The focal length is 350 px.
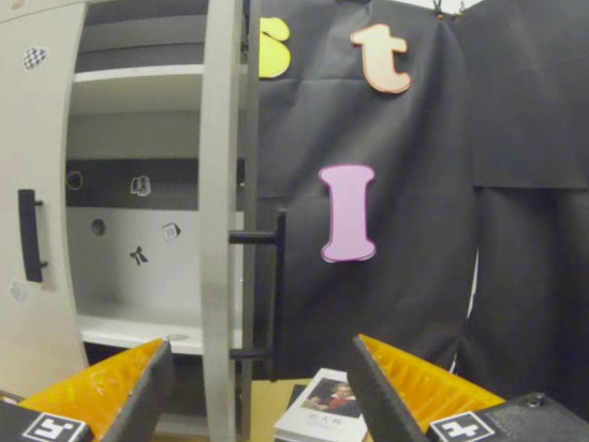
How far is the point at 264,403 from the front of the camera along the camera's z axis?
81.3 centimetres

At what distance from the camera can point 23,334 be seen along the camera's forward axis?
413 millimetres

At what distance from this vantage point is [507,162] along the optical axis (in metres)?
0.92

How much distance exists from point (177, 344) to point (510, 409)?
0.51 m

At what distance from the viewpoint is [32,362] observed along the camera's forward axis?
42.5 cm

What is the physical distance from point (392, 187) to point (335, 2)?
2.452 feet

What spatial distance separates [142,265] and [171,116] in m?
0.41

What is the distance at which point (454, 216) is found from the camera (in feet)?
3.52

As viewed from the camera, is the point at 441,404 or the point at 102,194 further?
the point at 102,194

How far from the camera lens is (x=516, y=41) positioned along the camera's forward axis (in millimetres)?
772

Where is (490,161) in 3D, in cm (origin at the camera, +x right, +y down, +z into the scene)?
(65.1, -21.2, 98.5)

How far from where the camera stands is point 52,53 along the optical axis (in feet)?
1.18

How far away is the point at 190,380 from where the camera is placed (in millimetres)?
704

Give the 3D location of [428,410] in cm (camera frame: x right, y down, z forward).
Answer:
(4.5, 6.9, 9.0)

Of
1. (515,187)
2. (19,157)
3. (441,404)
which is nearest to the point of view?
(441,404)

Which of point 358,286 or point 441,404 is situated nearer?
point 441,404

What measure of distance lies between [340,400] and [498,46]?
1.25 m

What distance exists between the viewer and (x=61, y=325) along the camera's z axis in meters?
0.42

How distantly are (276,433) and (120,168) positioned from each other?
75.7 centimetres

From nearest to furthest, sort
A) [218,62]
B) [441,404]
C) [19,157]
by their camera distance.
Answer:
[441,404], [218,62], [19,157]

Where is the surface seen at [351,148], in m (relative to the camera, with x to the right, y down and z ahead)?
(0.174, -0.244, 1.002)

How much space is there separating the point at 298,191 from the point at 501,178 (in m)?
0.66

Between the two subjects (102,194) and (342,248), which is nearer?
(102,194)
